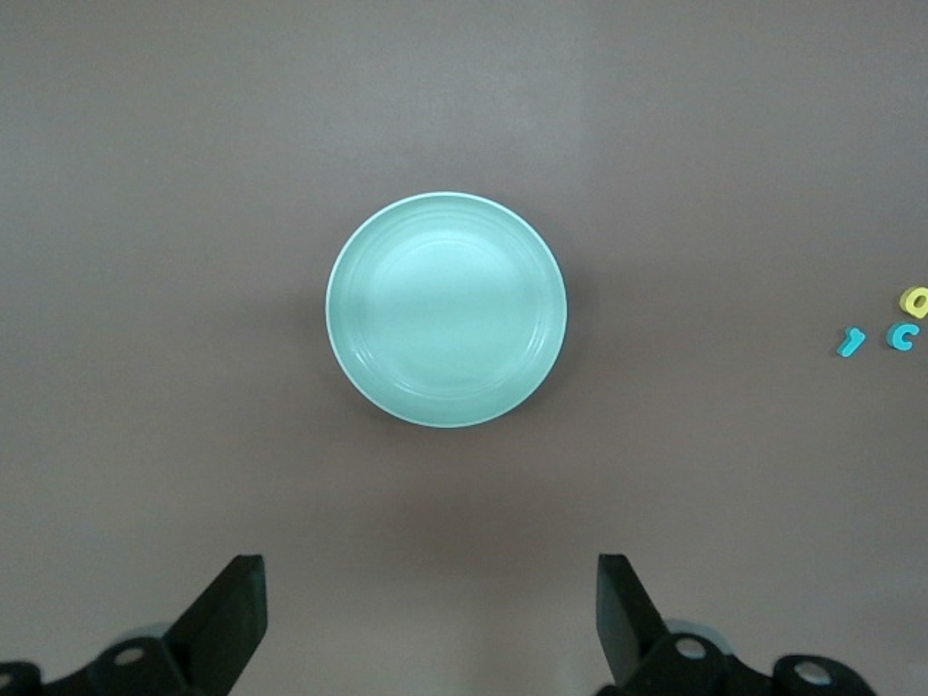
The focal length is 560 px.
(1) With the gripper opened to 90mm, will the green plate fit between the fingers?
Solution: No.
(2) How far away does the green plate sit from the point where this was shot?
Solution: 481mm.
